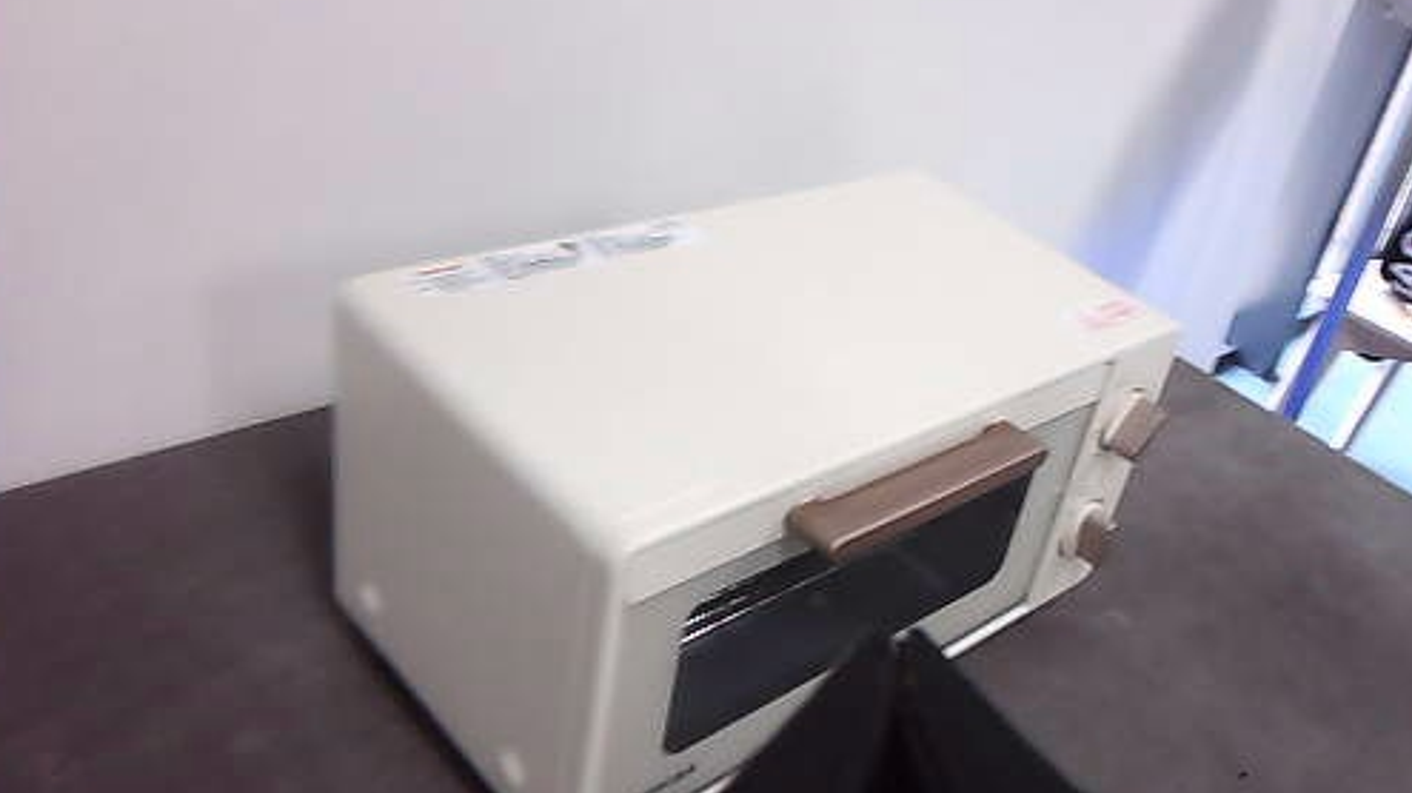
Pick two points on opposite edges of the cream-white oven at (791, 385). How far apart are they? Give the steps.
True size ≈ 39.1 cm
Edge pixels: (370, 637), (1034, 241)
Apparent size = sqrt((1034 - 370)^2 + (637 - 241)^2) = 773 px
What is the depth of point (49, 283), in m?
0.647
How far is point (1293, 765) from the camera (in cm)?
71.5
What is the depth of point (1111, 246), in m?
1.437
